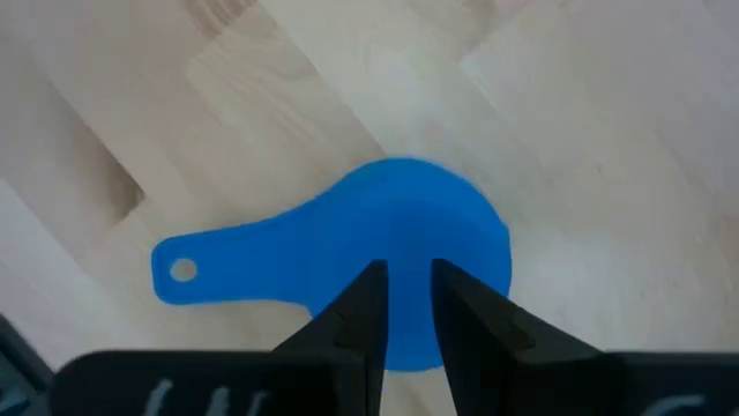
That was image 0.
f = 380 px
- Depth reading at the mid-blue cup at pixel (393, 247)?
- Roughly 12.1 cm.
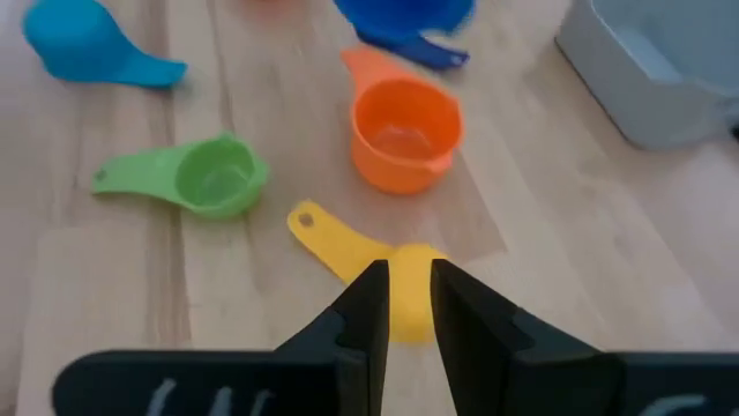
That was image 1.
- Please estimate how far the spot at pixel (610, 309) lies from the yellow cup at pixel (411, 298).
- Roughly 16.3 cm.
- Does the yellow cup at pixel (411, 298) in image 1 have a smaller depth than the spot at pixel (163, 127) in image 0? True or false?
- False.
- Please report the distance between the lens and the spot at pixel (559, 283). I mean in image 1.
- Roughly 28.4 cm.
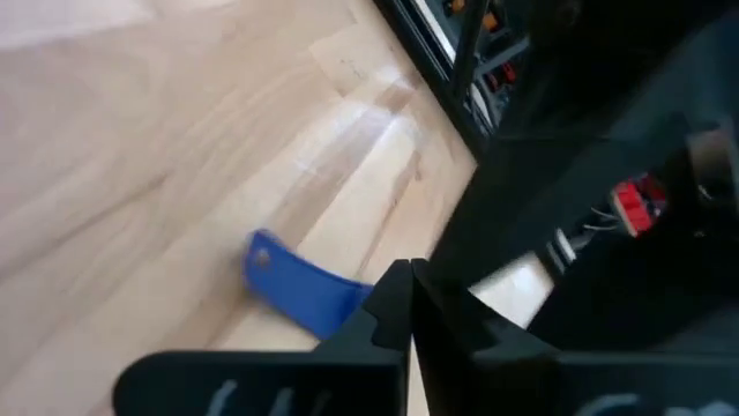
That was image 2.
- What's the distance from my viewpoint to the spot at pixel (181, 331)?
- Roughly 14.9 cm.
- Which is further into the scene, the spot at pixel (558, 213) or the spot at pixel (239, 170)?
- The spot at pixel (239, 170).
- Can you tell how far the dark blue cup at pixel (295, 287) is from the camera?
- Roughly 19.2 cm.
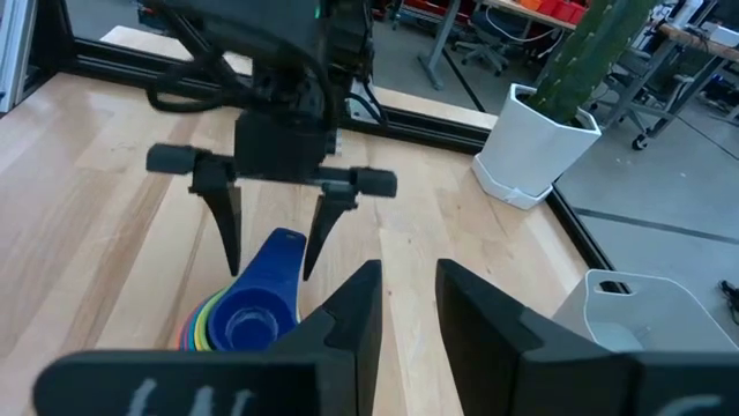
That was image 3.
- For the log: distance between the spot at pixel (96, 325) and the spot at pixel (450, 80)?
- Roughly 342.1 cm.
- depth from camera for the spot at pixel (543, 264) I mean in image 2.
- Roughly 53.6 cm.
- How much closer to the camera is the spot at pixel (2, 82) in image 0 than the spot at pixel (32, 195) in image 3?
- 16.8 cm.
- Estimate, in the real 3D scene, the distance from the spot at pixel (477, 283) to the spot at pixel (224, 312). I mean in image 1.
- Roughly 20.5 cm.
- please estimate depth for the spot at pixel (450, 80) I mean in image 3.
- Roughly 332.6 cm.
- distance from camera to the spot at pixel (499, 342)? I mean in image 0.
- Roughly 6.1 cm.
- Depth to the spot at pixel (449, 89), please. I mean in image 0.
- Roughly 16.4 cm.
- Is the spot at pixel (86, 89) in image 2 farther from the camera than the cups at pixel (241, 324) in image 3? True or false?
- False.
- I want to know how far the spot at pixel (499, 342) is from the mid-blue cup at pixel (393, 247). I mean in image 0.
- Roughly 6.2 cm.
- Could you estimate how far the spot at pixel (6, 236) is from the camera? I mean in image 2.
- Roughly 12.0 cm.
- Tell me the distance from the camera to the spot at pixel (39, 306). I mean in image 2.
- Roughly 12.0 cm.
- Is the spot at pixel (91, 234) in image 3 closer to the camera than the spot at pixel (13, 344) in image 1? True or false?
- False.
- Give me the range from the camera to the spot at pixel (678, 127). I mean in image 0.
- Roughly 16.2 cm.
